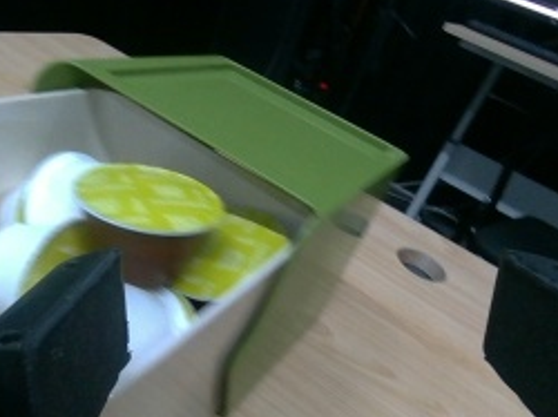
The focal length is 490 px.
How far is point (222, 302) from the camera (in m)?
0.143
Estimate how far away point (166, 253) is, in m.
0.174
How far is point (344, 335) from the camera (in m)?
0.335
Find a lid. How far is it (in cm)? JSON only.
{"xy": [264, 128], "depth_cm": 24.2}
